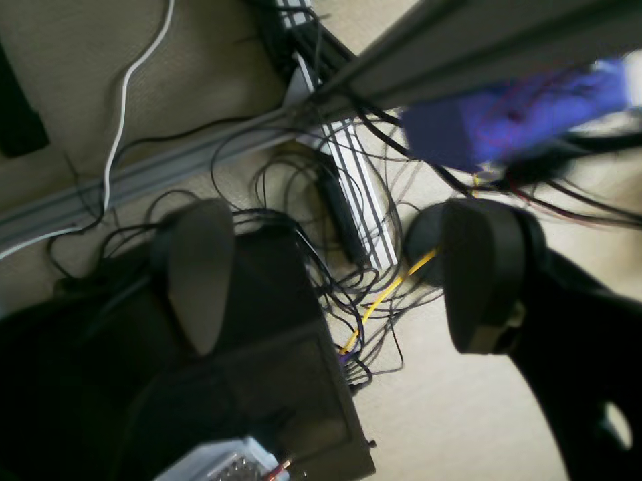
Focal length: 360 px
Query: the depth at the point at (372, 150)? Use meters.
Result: 0.849 m.
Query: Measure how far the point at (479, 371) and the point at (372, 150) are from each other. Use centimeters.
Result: 73.1 cm.
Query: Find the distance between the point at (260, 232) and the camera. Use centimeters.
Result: 79.5 cm.
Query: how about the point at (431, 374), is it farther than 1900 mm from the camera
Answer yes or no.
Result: No.
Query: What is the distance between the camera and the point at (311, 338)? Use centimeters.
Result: 38.6 cm.
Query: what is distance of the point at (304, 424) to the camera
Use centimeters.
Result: 41.3 cm.
